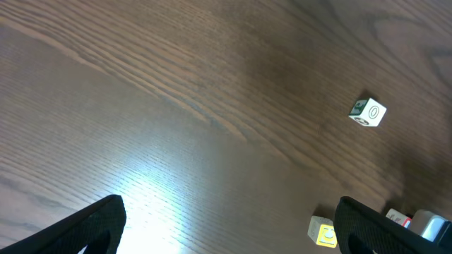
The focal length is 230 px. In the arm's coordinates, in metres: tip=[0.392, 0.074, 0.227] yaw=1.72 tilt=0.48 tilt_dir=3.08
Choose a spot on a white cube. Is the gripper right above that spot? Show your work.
White cube: pixel (368, 112)
Spot straight below the gripper: (208, 151)
Offset right in the image: about 0.221 m
Offset up in the image: about 0.060 m
Image right, in the arm's axes = (cos(yaw), sin(yaw)) = (cos(1.72), sin(1.72)) = (-0.149, 0.989)
Image up, in the arm's axes = (-sin(yaw), cos(yaw)) = (-0.989, -0.149)
Move = offset right * image right + offset up * image up = 0.221 * (-0.149, 0.989) + 0.060 * (-0.989, -0.149) = (-0.092, 0.210) m
Goal = tip + move = (0.392, 0.074) + (-0.092, 0.210) = (0.300, 0.284) m
Length of the move = sqrt((-0.092)^2 + 0.210^2) = 0.229 m
Lined up (within 0.02 m)? 0.229 >= 0.02, so no
